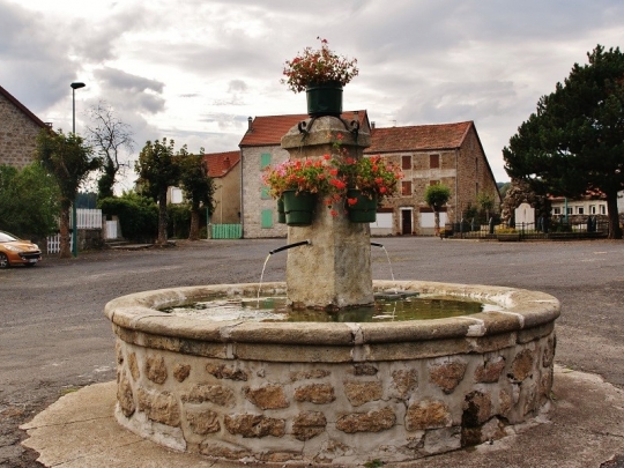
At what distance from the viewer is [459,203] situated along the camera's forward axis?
48255 mm

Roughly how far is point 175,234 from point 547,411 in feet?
141

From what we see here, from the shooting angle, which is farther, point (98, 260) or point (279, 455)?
point (98, 260)

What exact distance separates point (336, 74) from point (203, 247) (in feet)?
87.8

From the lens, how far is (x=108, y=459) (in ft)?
13.1

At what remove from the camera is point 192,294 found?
22.1 ft

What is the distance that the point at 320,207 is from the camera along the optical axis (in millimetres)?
5346

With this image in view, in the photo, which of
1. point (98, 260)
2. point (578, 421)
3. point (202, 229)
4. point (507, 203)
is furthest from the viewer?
point (202, 229)

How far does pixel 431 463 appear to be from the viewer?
12.6 feet

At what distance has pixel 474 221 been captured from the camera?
44130 mm

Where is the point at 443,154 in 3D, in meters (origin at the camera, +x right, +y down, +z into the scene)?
(9.86, -6.01, 48.40)

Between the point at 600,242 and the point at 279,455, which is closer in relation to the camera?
the point at 279,455

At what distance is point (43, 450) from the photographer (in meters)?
4.24

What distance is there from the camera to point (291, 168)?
5.27m

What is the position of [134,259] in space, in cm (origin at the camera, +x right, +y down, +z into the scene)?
(-673, 96, 2398)

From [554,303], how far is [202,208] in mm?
41519

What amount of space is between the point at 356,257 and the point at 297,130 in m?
1.24

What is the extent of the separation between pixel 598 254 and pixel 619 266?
13.4ft

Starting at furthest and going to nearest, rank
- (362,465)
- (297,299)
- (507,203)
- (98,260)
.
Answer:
(507,203)
(98,260)
(297,299)
(362,465)

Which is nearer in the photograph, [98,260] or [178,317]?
[178,317]

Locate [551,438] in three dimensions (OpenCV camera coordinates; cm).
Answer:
(158, 135, 426)

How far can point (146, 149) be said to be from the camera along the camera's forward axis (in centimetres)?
3204

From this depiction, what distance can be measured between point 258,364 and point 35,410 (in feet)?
8.27
